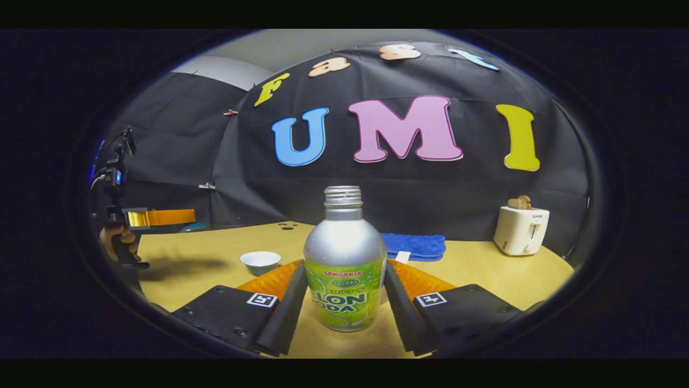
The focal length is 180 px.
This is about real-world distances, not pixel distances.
What's the length of the vector from the point at column 342, row 134 to the point at column 381, row 132? approximately 17.1 cm
I'm wondering how far the point at column 367, row 293 is from the point at column 366, row 264. approximately 3.0 cm
I want to know how far the point at column 401, row 72 is from the camera. approximately 53.5 cm
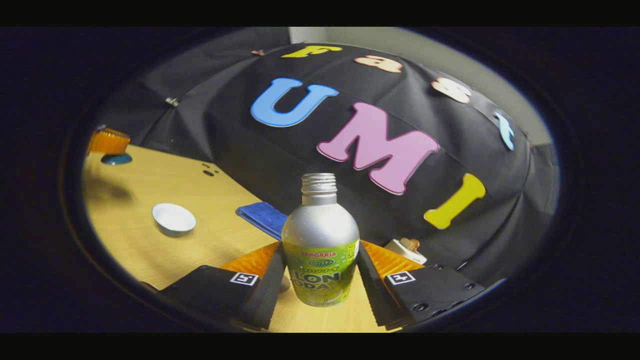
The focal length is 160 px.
What's the length of the vector from the point at column 318, row 238 to the point at column 309, row 280? approximately 4.5 cm
I'm wondering how far the point at column 254, row 127 is from the point at column 278, row 186. approximately 30.6 cm
I want to know how far the point at column 318, row 238 is from the camera. approximately 10.0 cm
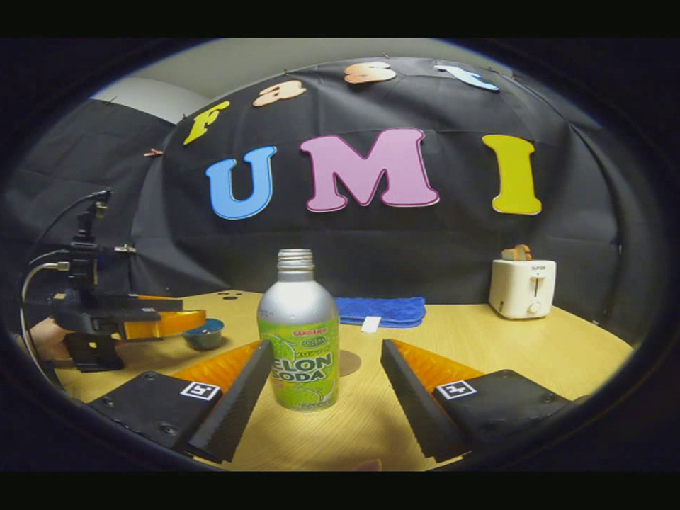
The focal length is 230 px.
What's the length of the vector from the point at column 384, row 244 to the point at column 484, row 170? approximately 47.7 cm
I'm wondering how far the point at column 415, row 231 is from the point at column 334, row 104. approximately 61.3 cm
I want to know how far the point at column 484, row 170 is from the camera. approximately 61.6 cm
